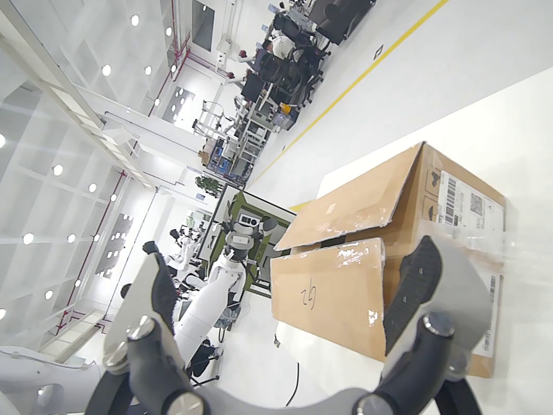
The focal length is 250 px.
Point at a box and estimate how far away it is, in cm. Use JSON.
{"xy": [333, 288], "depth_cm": 32.7}
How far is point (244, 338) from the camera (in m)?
3.022
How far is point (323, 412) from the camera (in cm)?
5.6
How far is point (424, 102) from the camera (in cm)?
160.2
